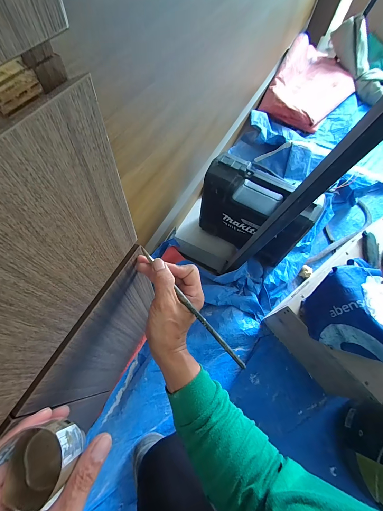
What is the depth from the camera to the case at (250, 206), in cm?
74.8
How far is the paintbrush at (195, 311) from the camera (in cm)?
30.6
